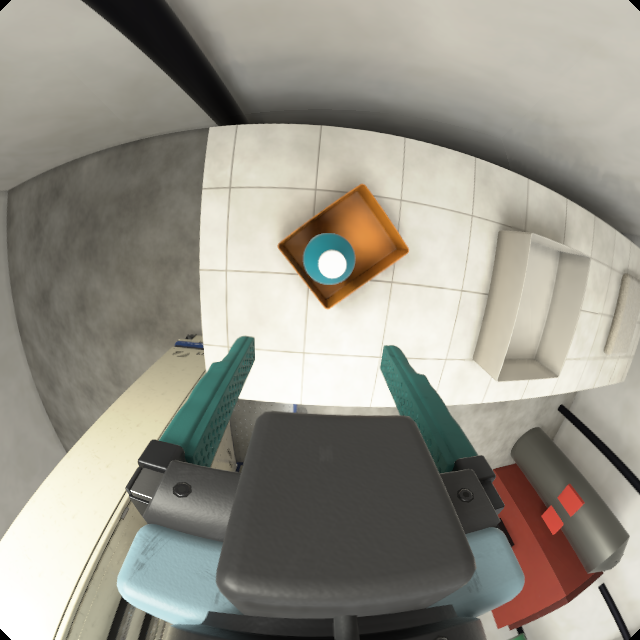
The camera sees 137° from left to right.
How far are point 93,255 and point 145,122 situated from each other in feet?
2.66

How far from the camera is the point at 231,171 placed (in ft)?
1.93

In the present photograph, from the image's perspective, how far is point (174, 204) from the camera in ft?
3.51

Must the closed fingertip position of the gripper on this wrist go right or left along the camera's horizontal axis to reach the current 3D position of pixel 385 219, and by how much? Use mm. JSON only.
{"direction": "right", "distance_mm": 152}

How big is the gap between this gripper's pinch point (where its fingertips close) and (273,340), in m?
0.58

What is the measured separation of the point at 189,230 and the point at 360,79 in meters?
0.96

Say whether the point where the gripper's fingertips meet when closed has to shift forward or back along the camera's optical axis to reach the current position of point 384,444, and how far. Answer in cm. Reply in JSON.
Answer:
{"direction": "back", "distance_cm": 12.7}

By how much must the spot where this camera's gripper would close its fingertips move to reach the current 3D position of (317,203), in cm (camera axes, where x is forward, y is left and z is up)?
(45.7, 0.5, 31.0)

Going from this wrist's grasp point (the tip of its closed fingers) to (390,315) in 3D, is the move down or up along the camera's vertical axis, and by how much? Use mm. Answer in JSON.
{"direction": "up", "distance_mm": 33}

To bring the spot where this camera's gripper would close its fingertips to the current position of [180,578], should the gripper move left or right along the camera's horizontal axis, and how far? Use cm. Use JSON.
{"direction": "left", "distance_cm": 2.4}

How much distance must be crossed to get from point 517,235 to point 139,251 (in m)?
1.57

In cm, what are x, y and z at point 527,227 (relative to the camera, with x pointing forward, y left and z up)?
(63.6, -65.8, 29.3)

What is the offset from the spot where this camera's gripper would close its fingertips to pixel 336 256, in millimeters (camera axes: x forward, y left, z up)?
(242, -26, 120)

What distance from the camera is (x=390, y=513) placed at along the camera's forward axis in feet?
0.09

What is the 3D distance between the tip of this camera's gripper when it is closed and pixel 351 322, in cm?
56.4

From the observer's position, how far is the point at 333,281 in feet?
1.63

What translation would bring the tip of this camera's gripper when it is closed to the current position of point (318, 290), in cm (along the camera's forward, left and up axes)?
(52.2, 0.3, 9.7)

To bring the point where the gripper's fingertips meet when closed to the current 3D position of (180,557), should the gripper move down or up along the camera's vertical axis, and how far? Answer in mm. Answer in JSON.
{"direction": "down", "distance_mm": 23}

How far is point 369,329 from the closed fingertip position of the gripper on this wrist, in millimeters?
581

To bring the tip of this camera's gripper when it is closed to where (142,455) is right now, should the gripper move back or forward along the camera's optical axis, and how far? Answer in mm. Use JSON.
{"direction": "back", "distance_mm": 107}
